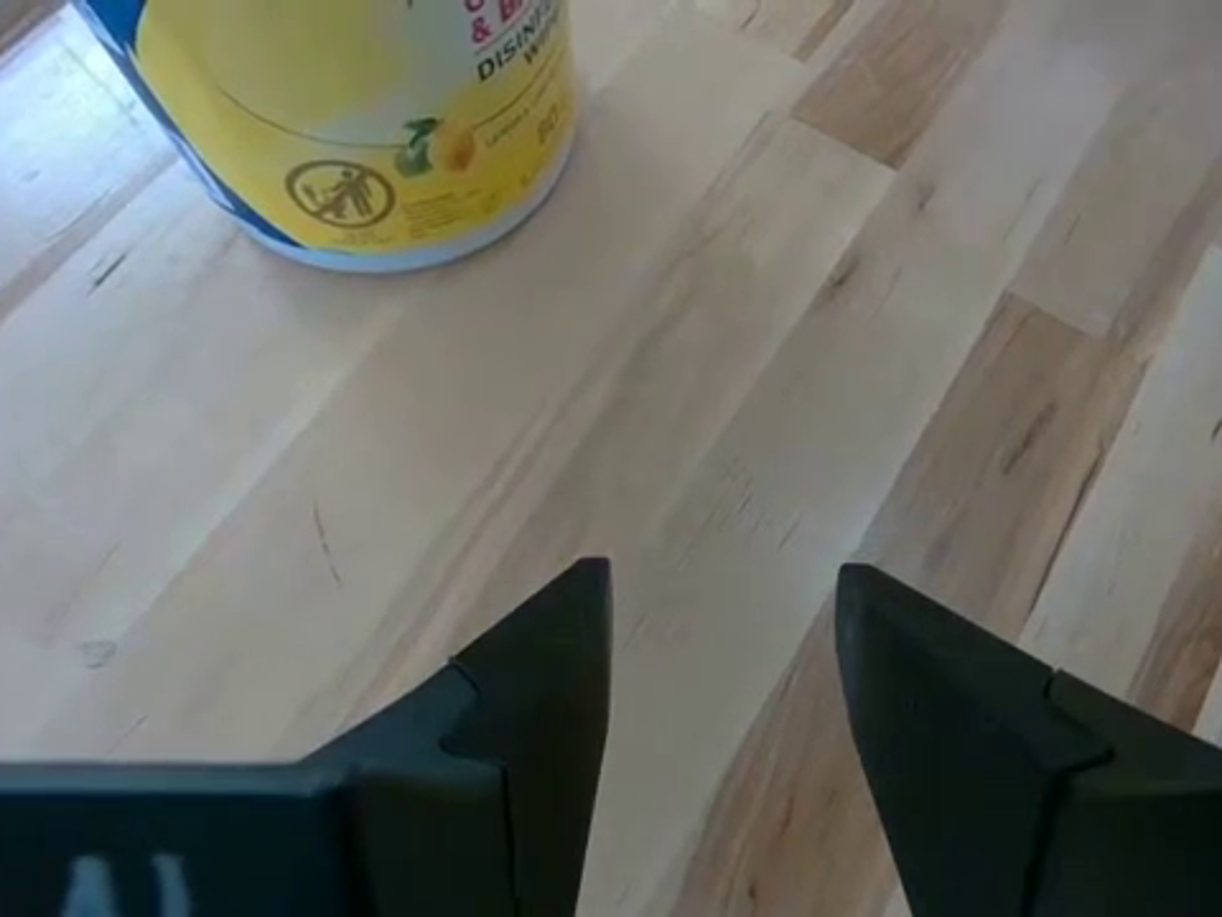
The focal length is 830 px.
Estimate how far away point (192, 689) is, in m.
0.189
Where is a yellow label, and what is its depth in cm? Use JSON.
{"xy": [355, 128], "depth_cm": 17.4}
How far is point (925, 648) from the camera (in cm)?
8.0
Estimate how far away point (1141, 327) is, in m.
0.230
